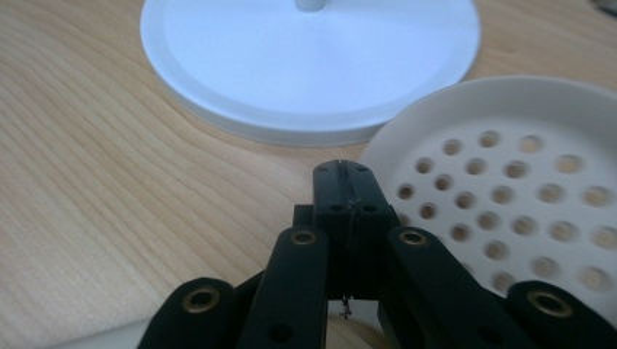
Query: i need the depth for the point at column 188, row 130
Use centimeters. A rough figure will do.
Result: 16 cm
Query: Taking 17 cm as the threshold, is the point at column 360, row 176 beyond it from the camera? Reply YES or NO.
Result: NO
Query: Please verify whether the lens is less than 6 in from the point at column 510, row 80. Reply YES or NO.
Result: YES
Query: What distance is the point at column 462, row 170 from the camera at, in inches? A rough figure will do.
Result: 4 in
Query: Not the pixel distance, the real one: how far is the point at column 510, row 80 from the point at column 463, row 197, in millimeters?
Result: 45 mm
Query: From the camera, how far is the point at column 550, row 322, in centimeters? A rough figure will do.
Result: 5 cm
